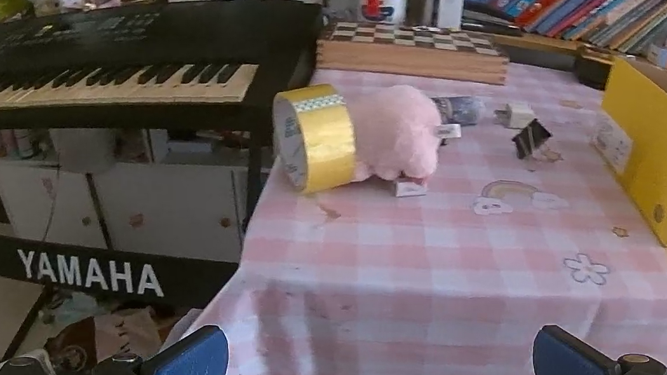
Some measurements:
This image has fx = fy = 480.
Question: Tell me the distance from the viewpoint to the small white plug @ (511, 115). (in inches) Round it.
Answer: 21 inches

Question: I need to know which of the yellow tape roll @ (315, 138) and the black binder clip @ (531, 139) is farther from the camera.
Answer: the black binder clip

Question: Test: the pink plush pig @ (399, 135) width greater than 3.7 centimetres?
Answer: yes

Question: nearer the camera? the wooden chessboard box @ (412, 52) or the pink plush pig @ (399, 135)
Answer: the pink plush pig

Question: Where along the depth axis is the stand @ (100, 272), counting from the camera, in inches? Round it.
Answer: 33 inches

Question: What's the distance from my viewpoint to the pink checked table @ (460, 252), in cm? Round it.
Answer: 36 centimetres

